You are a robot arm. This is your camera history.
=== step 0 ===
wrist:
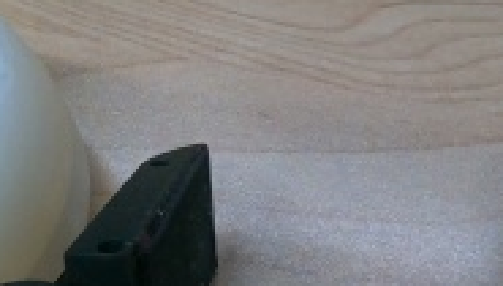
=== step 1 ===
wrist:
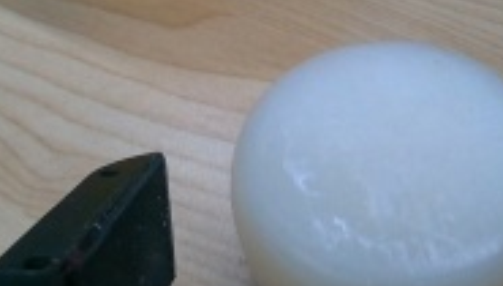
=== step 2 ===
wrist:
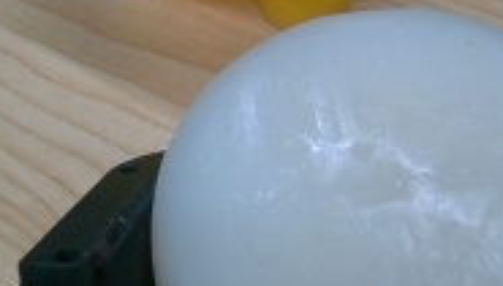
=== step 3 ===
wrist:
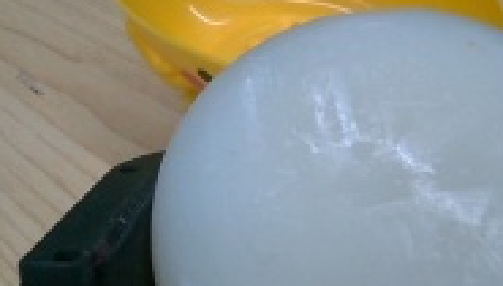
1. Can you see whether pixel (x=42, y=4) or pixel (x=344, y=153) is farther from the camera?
Between pixel (x=42, y=4) and pixel (x=344, y=153), the greater distance from the camera belongs to pixel (x=42, y=4).
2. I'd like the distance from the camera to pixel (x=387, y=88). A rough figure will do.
The depth at pixel (x=387, y=88) is 73 mm.
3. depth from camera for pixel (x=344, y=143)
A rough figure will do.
From the viewpoint of this photo, pixel (x=344, y=143) is 71 mm away.
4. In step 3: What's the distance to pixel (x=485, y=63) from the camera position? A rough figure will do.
The distance from the camera to pixel (x=485, y=63) is 75 mm.
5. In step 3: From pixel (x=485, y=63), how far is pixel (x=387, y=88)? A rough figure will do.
As the crow flies, pixel (x=485, y=63) to pixel (x=387, y=88) is 14 mm.
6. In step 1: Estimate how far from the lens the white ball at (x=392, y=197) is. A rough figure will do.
Relative to the camera, the white ball at (x=392, y=197) sits at a depth of 107 mm.
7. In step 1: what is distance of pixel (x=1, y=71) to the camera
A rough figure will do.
In camera coordinates, pixel (x=1, y=71) has a depth of 191 mm.
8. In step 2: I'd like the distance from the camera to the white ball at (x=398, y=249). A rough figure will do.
The distance between the lens and the white ball at (x=398, y=249) is 65 mm.
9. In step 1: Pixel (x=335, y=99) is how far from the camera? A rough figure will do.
Pixel (x=335, y=99) has a depth from the camera of 121 mm.
